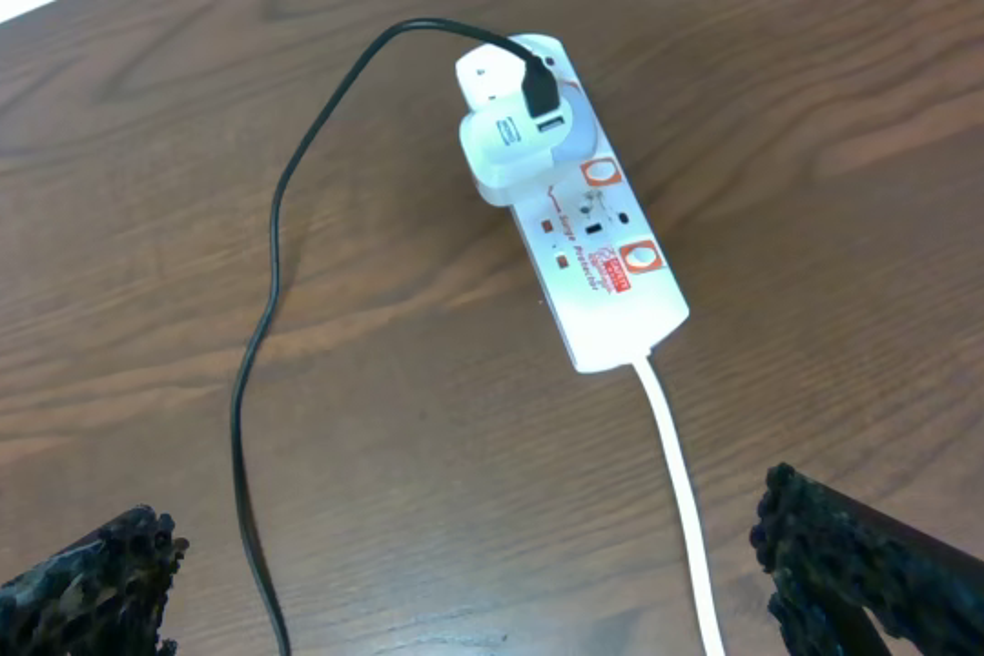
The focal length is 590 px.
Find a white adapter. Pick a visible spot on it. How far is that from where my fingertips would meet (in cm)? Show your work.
Where the fingertips would meet: at (439, 542), depth ≈ 9.5 cm
White adapter: at (545, 164), depth ≈ 30.6 cm
Ahead = object depth − fingertip depth = 30.6 − 9.5 = 21.1 cm
Right of the fingertips ≈ 5.4 cm
Down from the fingertips ≈ -11.8 cm
Distance = √(ahead² + right² + down²) = √(21.1² + 5.4² + (-11.8)²) = 24.8 cm
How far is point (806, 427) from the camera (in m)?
0.301
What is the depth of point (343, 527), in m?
0.327
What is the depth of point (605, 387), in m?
0.322
